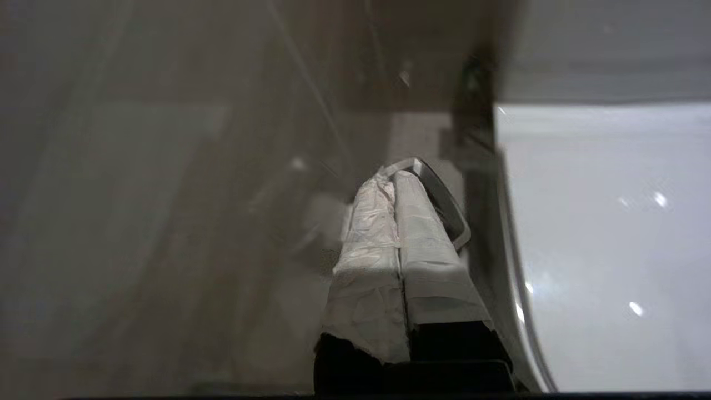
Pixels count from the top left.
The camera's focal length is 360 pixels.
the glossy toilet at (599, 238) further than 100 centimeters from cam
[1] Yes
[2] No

2

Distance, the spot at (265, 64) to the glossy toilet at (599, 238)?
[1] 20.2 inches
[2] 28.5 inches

1

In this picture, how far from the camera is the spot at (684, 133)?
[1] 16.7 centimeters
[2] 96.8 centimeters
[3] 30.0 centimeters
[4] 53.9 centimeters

4

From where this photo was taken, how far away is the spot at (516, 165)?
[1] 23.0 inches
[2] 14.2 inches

1

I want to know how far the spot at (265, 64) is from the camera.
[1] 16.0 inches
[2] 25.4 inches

1

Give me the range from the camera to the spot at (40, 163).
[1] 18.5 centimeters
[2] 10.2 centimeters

1

